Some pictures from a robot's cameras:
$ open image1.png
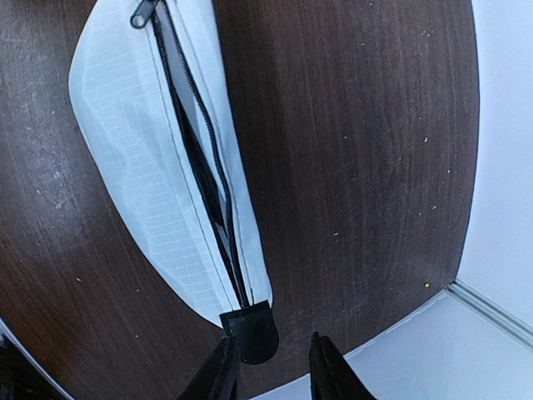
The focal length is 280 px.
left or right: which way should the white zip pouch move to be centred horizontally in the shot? Right.
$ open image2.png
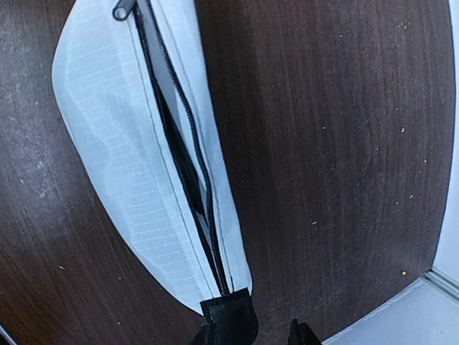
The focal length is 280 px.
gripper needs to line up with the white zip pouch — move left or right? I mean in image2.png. Left.
